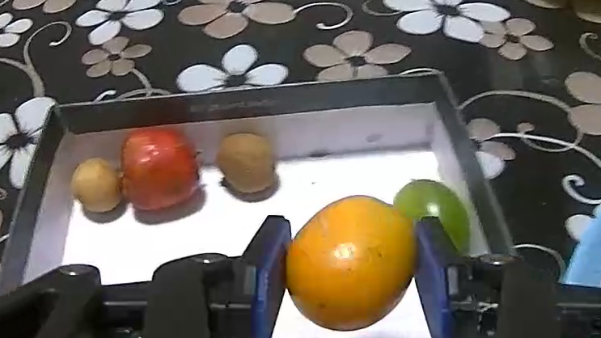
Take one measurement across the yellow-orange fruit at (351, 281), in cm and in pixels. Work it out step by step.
True span ≈ 3.2 cm
Edges: (351, 196), (351, 330)
Apparent span = 330 - 196 = 134 px
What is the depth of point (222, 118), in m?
0.253
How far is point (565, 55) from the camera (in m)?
0.345
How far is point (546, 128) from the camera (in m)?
0.297
